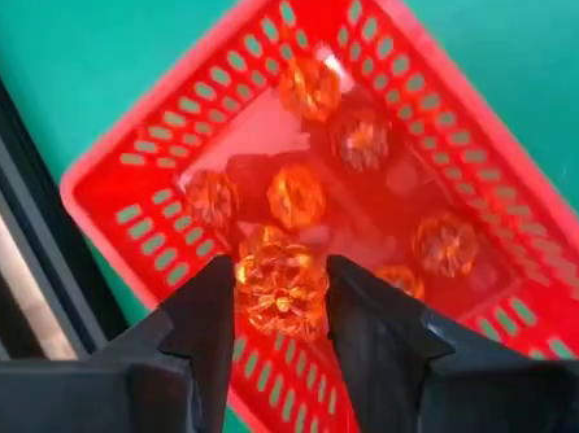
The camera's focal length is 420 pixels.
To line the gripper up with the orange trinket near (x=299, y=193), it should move eleven millimetres right and five millimetres up.
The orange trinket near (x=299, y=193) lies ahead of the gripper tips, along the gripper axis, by fifty-two millimetres.
